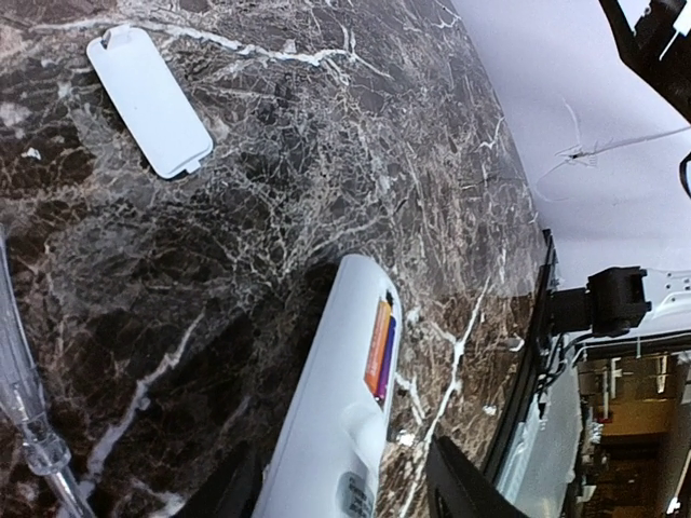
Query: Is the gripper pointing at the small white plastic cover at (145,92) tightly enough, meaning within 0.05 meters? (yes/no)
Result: No.
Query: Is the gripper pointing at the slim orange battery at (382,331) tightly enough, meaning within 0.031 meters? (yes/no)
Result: Yes.
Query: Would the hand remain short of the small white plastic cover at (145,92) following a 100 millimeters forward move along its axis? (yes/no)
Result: No.
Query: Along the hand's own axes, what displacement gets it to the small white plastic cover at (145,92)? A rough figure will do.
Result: Left: 7 centimeters, up: 10 centimeters and forward: 6 centimeters.
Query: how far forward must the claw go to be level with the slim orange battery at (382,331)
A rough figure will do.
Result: Roughly 5 centimeters.
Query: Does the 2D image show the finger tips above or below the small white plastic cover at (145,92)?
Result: Below.
